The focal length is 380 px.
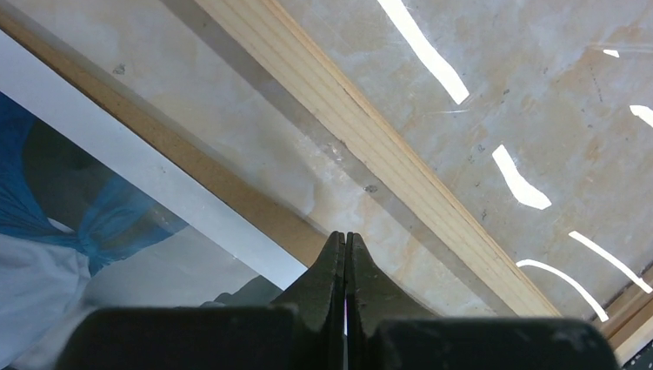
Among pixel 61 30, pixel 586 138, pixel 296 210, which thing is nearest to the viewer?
pixel 61 30

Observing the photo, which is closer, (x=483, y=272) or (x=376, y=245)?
(x=376, y=245)

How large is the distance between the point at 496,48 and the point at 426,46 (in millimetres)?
35

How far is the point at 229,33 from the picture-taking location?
0.444ft

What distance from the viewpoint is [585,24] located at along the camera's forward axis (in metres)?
0.169

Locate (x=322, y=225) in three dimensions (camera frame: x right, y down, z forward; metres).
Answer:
(-0.002, 0.019, 0.173)

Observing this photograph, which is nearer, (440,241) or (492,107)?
(492,107)

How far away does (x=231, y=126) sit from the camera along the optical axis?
0.147m

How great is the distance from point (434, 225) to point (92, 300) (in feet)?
0.510

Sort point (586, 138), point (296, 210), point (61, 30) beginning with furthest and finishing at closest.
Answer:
point (586, 138) > point (296, 210) > point (61, 30)

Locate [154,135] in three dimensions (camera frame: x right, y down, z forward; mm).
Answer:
(-63, -18, 141)

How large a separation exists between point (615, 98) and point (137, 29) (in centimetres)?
22.4

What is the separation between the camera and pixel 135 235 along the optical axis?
151 millimetres

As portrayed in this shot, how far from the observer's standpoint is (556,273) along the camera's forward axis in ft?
0.751

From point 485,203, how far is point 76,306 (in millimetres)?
193

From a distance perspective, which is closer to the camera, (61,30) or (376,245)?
(61,30)

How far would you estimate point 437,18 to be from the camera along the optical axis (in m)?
0.152

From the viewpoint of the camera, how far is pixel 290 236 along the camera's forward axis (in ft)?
0.558

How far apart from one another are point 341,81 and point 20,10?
105mm

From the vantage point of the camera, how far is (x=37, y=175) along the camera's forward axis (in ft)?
0.442

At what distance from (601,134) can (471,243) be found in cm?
9.3

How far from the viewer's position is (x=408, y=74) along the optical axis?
0.158 meters

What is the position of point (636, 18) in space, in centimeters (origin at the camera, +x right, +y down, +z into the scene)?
(15.1, -8.1, 17.4)
